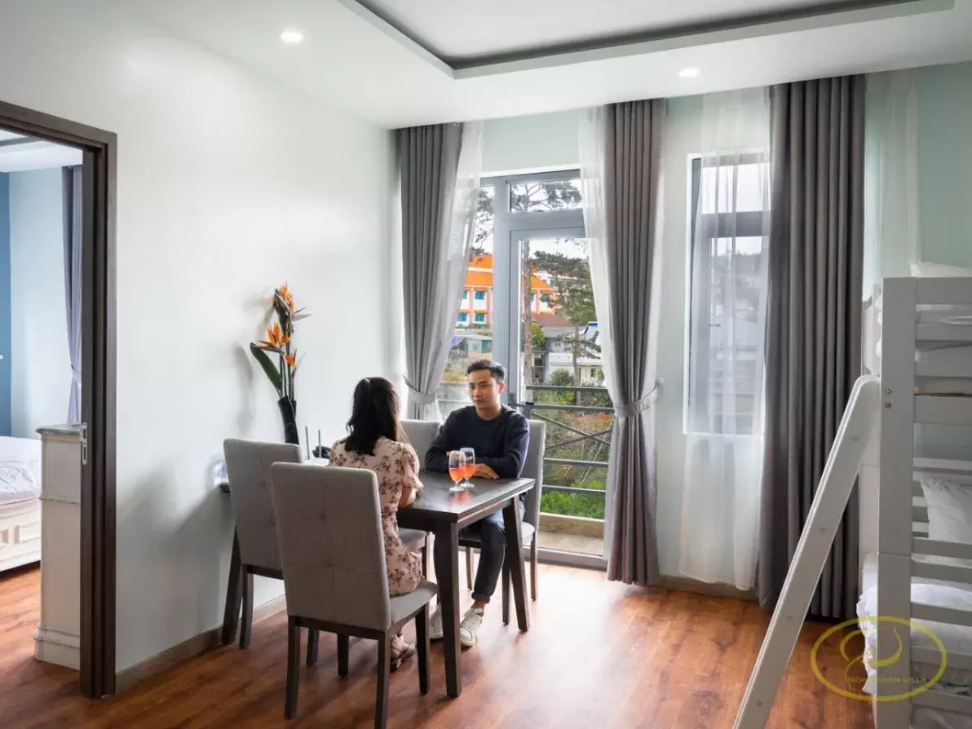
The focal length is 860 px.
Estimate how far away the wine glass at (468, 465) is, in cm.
339.5
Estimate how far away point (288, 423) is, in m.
4.020
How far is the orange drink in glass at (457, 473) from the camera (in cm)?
337.1
